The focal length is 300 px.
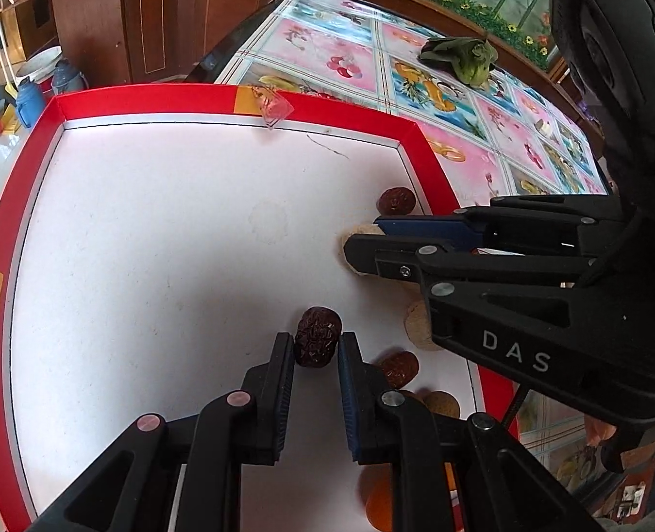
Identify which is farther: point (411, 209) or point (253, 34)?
point (253, 34)

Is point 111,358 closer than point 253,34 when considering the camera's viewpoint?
Yes

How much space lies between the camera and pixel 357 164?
0.197 m

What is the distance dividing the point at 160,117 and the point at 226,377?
0.159 metres

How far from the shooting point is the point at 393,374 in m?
0.129

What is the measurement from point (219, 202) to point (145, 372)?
0.306 feet

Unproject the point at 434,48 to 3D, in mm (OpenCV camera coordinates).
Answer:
(155, -305, 320)

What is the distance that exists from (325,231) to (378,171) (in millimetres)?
71

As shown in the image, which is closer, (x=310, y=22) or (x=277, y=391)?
(x=277, y=391)

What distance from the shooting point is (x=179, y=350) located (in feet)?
0.372

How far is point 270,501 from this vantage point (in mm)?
98

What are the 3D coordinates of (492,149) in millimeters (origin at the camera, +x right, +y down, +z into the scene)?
(191, -133, 288)

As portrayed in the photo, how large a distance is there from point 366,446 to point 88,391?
11.6cm

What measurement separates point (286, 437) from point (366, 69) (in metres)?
0.346

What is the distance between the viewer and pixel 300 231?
15.8cm

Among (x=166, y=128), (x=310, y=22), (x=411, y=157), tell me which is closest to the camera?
(x=166, y=128)

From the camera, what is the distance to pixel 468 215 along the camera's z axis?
126 millimetres

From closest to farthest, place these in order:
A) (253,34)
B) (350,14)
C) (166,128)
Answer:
(166,128)
(253,34)
(350,14)

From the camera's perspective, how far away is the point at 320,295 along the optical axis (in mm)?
147

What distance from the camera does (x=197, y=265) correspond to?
0.431ft

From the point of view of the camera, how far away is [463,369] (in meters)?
0.158

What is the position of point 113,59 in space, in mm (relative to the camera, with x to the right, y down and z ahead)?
(-947, -931, 836)

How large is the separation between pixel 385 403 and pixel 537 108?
0.679 m
